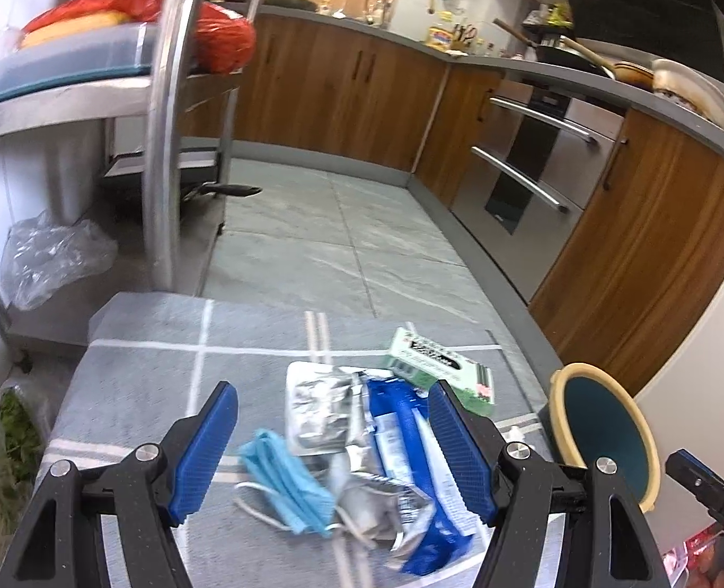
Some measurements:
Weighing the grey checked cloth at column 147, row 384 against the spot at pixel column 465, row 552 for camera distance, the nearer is the spot at pixel column 465, row 552.
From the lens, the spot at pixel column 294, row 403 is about 21.8 cm away.
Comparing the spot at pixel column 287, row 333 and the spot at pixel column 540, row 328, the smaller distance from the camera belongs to the spot at pixel column 287, row 333.
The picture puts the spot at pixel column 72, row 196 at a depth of 51.6 cm.
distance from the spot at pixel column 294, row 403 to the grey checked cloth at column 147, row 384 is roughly 14.5 cm
